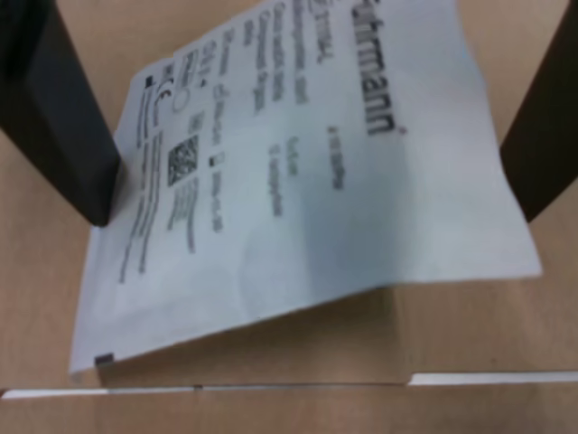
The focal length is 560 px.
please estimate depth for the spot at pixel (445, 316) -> The spot at pixel (445, 316) sits about 11.8 centimeters away.
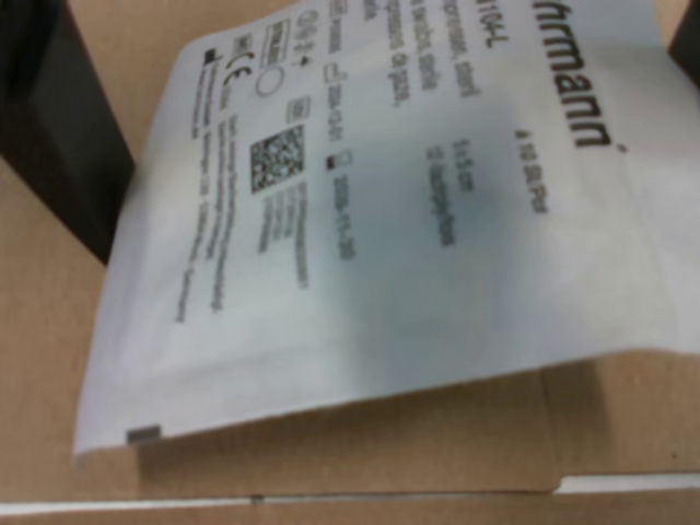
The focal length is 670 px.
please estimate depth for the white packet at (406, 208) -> The white packet at (406, 208) sits about 7.6 centimeters away.
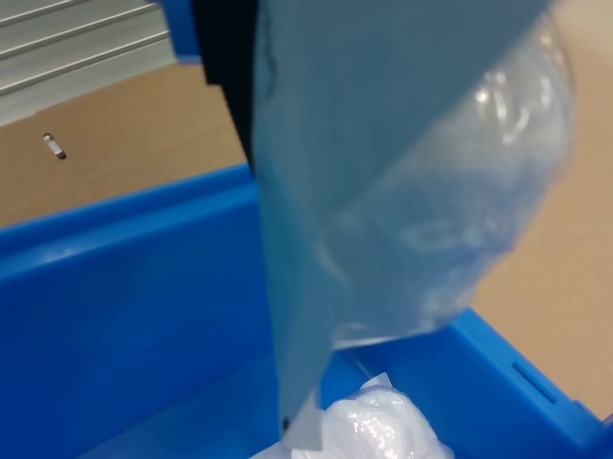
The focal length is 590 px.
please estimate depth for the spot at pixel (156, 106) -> The spot at pixel (156, 106) sits about 41.3 centimeters away.
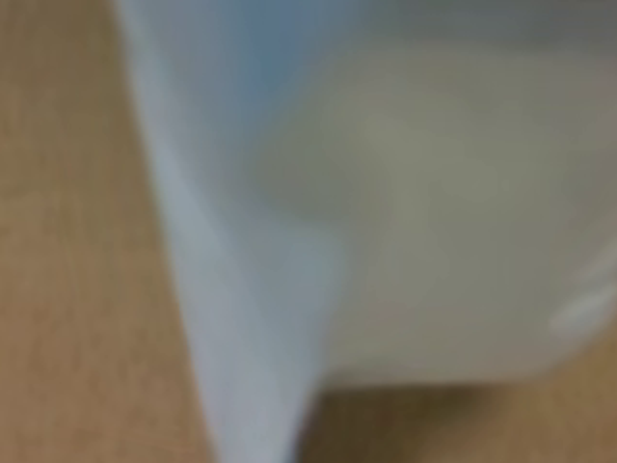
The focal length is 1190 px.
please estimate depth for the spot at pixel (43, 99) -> The spot at pixel (43, 99) sits about 11.4 centimeters away.
